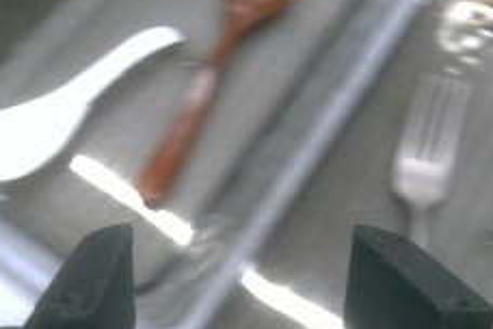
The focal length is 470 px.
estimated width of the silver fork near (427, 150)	1.1 in
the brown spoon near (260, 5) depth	10.0 in
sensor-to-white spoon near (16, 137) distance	9.1 in
